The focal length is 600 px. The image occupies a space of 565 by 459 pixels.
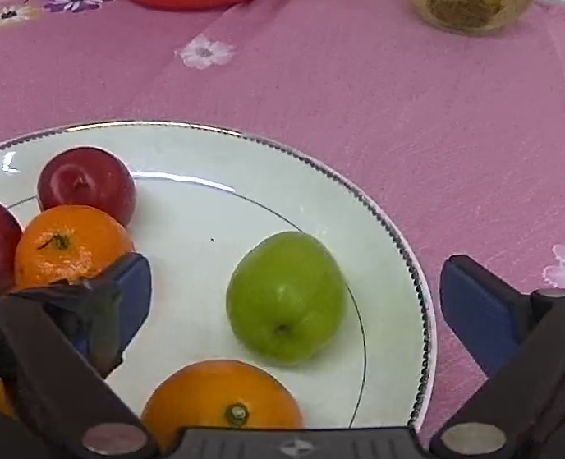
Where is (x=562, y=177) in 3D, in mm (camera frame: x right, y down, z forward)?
(144, -22, 291)

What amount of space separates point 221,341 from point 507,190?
16.1cm

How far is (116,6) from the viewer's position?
443mm

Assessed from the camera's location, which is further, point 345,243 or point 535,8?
point 535,8

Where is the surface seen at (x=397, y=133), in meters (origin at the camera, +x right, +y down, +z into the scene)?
(0.061, -0.050, 0.319)

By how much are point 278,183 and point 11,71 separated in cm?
22.0

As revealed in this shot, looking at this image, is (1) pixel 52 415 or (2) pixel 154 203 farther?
(2) pixel 154 203

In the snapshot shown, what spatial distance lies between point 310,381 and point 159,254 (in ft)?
0.263

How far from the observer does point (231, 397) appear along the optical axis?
0.141m

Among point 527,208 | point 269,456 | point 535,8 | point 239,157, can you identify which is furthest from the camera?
point 535,8

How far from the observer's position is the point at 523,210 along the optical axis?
272 millimetres

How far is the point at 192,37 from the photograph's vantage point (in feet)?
1.313

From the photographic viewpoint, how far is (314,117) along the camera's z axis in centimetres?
32.9

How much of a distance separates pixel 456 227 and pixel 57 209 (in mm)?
166

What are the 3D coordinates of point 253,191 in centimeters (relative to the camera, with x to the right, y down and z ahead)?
(-1.2, -1.5, 24.9)

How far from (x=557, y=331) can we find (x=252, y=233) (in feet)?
0.543

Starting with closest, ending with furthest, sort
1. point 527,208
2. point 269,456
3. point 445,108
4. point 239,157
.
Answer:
point 269,456
point 239,157
point 527,208
point 445,108

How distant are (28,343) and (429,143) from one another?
264 millimetres

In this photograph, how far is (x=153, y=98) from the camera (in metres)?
0.336

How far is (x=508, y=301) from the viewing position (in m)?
0.109

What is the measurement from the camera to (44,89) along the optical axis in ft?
1.122

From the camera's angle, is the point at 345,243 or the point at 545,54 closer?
the point at 345,243

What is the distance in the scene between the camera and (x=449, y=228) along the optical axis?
26.3 cm
